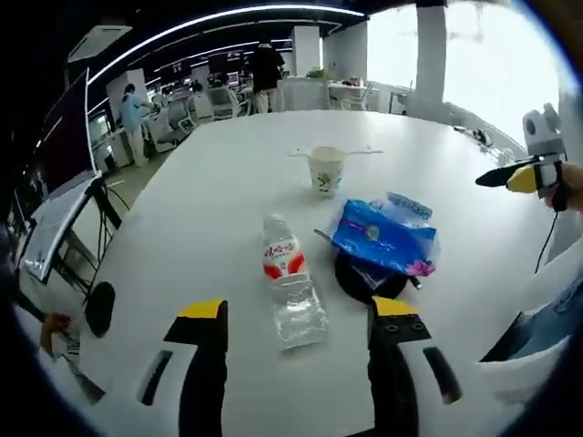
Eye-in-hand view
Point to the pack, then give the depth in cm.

<383, 238>, 22.0 centimetres

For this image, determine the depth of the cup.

32.3 centimetres

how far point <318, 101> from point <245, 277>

162.5 centimetres

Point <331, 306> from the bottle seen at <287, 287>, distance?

7.2 centimetres

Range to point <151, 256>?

26.5 centimetres

